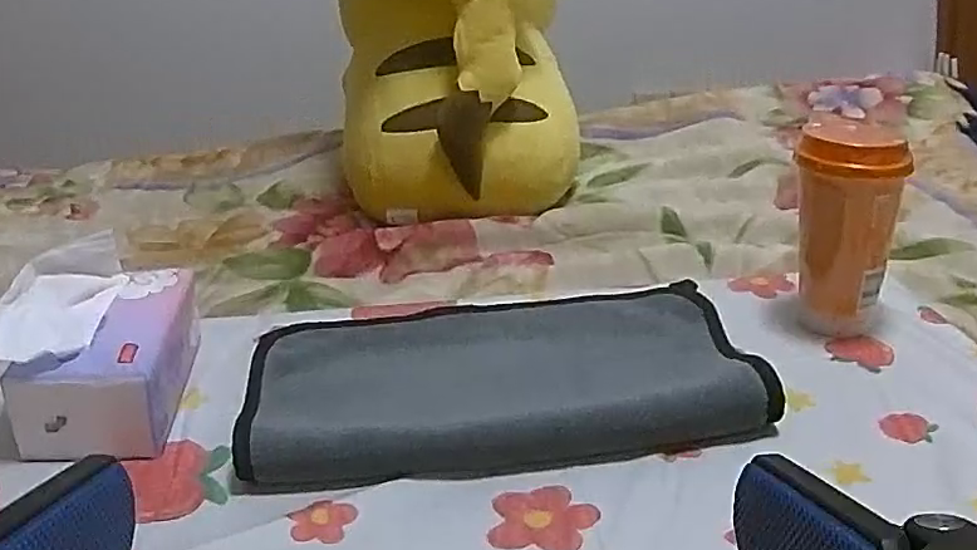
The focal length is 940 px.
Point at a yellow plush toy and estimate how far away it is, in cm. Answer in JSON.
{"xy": [464, 123], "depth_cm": 83.1}
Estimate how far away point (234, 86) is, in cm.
184.5
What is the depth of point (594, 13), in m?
1.876
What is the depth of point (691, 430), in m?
0.487
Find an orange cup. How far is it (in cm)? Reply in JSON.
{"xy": [854, 168], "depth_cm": 55.0}
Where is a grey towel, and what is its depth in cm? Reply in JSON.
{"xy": [574, 378], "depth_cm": 53.5}
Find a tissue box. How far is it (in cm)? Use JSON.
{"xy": [114, 396], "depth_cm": 49.0}
